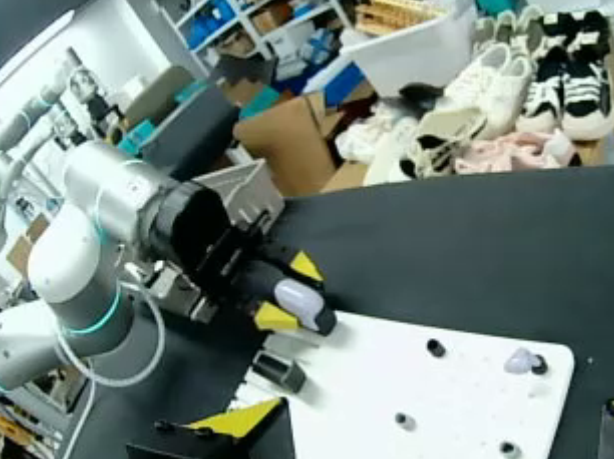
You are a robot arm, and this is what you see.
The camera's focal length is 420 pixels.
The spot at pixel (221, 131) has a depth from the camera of 158 cm.
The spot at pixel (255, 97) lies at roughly 338 cm from the camera.
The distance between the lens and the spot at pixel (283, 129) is 175 cm.
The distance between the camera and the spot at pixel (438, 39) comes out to 107 cm.
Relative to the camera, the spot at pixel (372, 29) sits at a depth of 131 cm.
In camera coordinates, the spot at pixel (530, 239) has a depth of 32 cm.
